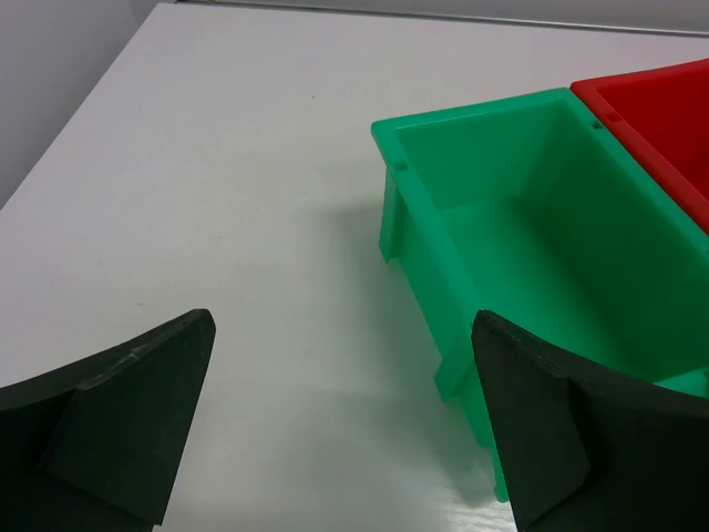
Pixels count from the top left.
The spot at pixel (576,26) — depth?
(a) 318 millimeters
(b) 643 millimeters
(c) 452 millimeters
c

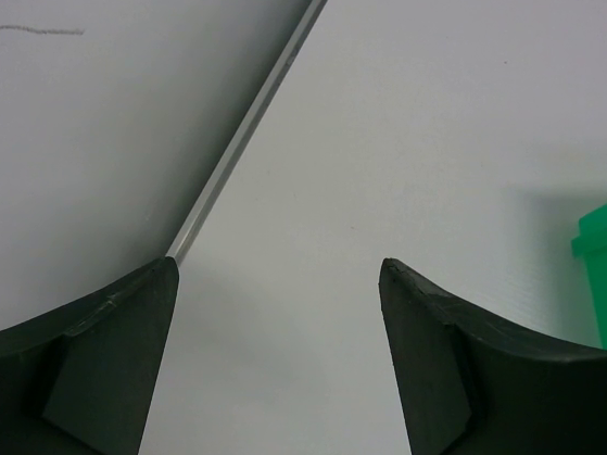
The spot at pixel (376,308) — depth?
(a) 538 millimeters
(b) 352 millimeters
b

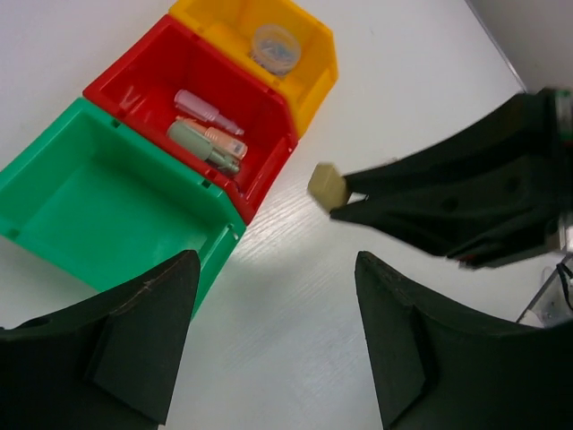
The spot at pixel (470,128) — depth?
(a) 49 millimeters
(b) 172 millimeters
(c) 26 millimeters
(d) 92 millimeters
b

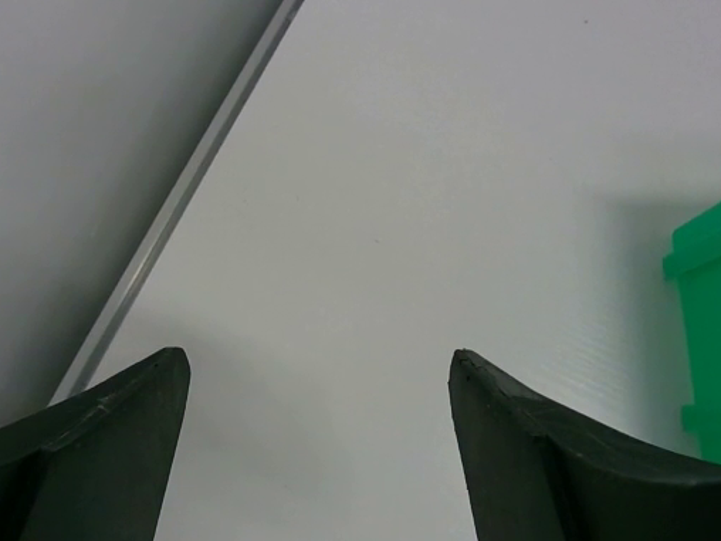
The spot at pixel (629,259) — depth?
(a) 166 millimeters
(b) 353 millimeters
b

